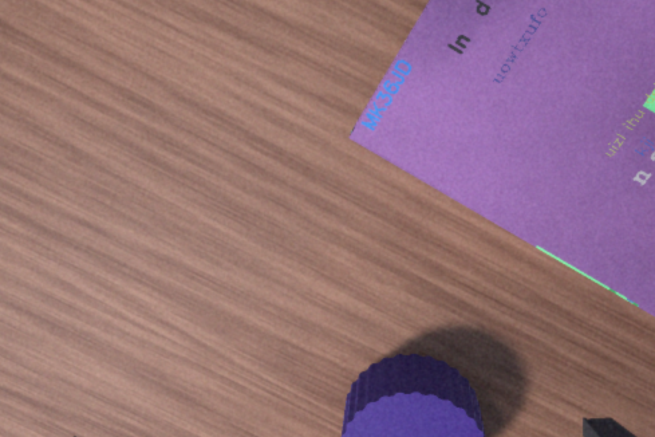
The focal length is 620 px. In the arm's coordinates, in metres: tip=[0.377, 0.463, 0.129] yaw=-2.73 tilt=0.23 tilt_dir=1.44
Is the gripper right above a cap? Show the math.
Cap: pixel (413, 430)
Spot straight below the gripper: (361, 237)
Error right in the image ≈ 0.020 m
Error up in the image ≈ -0.067 m
Image right, in the arm's axes = (cos(yaw), sin(yaw)) = (cos(-2.73), sin(-2.73)) = (-0.916, -0.400)
Image up, in the arm's axes = (-sin(yaw), cos(yaw)) = (0.400, -0.916)
Move = error right · image right + error up · image up = 0.020 · (-0.916, -0.400) + (-0.067) · (0.400, -0.916) = (-0.045, 0.053) m
New position = tip + move = (0.377, 0.463) + (-0.045, 0.053) = (0.332, 0.516) m
Distance to move = √((-0.045)² + 0.053²) = 0.070 m
Lined up (within 0.02 m)? 0.070 ≥ 0.02, so no
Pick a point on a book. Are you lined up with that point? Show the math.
Book: pixel (598, 75)
Spot straight below the gripper: (361, 237)
Error right in the image ≈ 0.080 m
Error up in the image ≈ 0.062 m
Image right, in the arm's axes = (cos(yaw), sin(yaw)) = (cos(-2.73), sin(-2.73)) = (-0.916, -0.400)
Image up, in the arm's axes = (-sin(yaw), cos(yaw)) = (0.400, -0.916)
Move = error right · image right + error up · image up = 0.080 · (-0.916, -0.400) + 0.062 · (0.400, -0.916) = (-0.048, -0.089) m
New position = tip + move = (0.377, 0.463) + (-0.048, -0.089) = (0.329, 0.374) m
Distance to move = √((-0.048)² + (-0.089)²) = 0.101 m
Lined up (within 0.02 m)? 0.101 ≥ 0.02, so no
